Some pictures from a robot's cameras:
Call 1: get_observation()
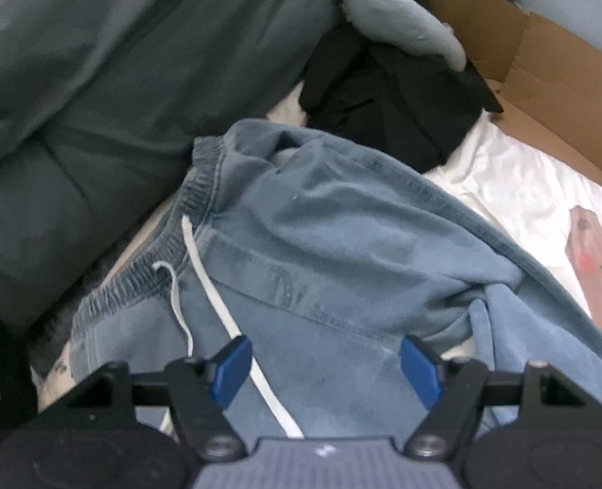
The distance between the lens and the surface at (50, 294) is 0.363 metres.
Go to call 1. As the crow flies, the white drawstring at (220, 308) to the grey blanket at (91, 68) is 0.294 metres.
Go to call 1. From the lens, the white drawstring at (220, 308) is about 0.359 metres away.
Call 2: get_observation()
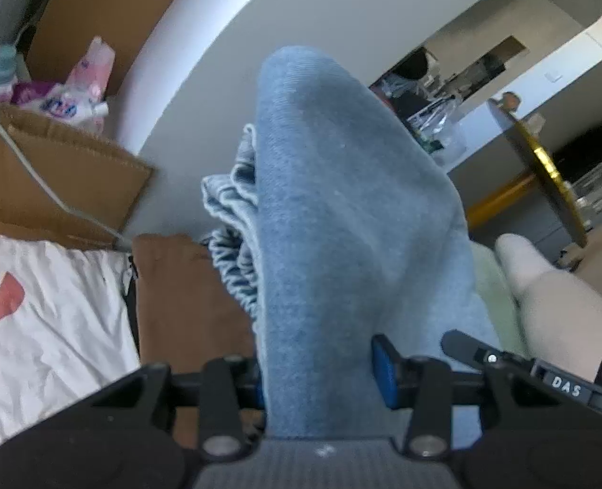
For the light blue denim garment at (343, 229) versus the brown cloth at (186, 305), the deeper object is the brown cloth.
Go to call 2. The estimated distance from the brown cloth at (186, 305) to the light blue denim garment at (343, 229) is 0.389 metres.
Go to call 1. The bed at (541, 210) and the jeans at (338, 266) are 0.314 metres apart.
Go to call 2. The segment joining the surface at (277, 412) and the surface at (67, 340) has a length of 0.460 metres.
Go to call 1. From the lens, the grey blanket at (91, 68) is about 0.285 metres away.
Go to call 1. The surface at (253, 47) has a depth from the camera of 0.400 metres.
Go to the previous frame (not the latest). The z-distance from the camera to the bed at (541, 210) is 0.414 metres.
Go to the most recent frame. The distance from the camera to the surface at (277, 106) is 0.121 metres.
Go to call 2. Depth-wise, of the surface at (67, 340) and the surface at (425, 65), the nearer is the surface at (67, 340).
